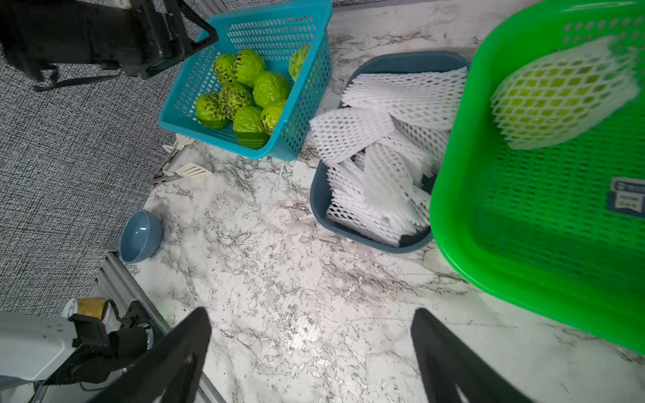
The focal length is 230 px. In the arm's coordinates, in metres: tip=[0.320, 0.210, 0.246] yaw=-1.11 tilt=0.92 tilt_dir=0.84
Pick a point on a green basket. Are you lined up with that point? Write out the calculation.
Green basket: pixel (450, 167)
Where the gripper would land if it went straight down: (393, 300)
Gap right in the image ≈ 0.080 m
Gap up in the image ≈ 0.117 m
Image right, in the arm's axes = (cos(yaw), sin(yaw)) = (cos(-1.11), sin(-1.11)) = (0.445, -0.896)
Image up, in the arm's axes = (-sin(yaw), cos(yaw)) = (0.896, 0.445)
Move = gap right × image right + gap up × image up = 0.080 × (0.445, -0.896) + 0.117 × (0.896, 0.445) = (0.140, -0.020) m
New position = tip + move = (0.320, 0.210) + (0.140, -0.020) = (0.460, 0.190) m
Distance to move = √(0.140² + (-0.020)²) = 0.141 m
Lined up (within 0.02 m)? 0.141 ≥ 0.02, so no
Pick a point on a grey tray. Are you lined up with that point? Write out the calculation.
Grey tray: pixel (401, 59)
Where the gripper would land if it went straight down: (393, 300)
Gap right in the image ≈ 0.054 m
Gap up in the image ≈ 0.291 m
Image right, in the arm's axes = (cos(yaw), sin(yaw)) = (cos(-1.11), sin(-1.11)) = (0.445, -0.896)
Image up, in the arm's axes = (-sin(yaw), cos(yaw)) = (0.896, 0.445)
Move = gap right × image right + gap up × image up = 0.054 × (0.445, -0.896) + 0.291 × (0.896, 0.445) = (0.285, 0.081) m
New position = tip + move = (0.320, 0.210) + (0.285, 0.081) = (0.605, 0.291) m
Distance to move = √(0.285² + 0.081²) = 0.296 m
Lined up (within 0.02 m)? 0.296 ≥ 0.02, so no
